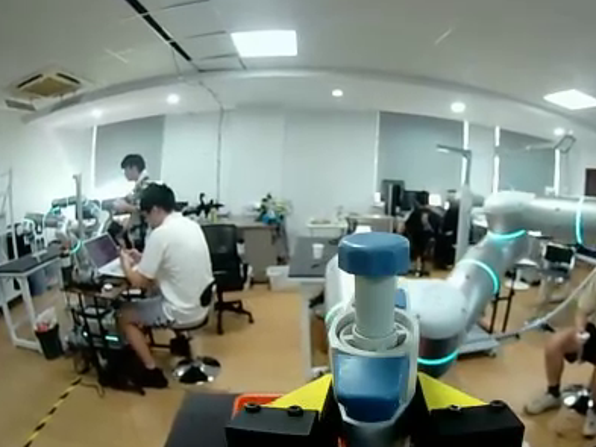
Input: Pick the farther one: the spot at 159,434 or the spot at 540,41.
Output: spot at 540,41
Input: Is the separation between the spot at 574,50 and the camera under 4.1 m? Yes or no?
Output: yes
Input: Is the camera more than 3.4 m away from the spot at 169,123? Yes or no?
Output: yes
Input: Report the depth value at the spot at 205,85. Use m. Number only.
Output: 3.73
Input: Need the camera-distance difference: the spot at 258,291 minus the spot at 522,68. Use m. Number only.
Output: 1.23
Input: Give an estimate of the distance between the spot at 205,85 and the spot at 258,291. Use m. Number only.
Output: 2.64
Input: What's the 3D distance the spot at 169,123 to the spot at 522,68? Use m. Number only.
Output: 5.25
